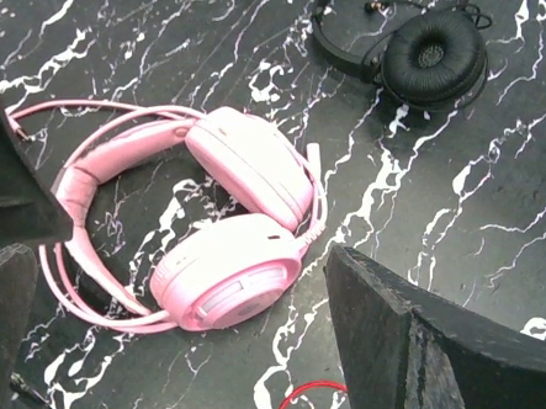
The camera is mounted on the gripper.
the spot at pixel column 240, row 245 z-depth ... 34 centimetres
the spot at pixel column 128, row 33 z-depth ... 50 centimetres
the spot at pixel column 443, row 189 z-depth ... 45 centimetres
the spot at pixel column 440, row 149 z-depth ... 46 centimetres
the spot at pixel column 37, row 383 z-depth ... 41 centimetres
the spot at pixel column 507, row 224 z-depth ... 44 centimetres
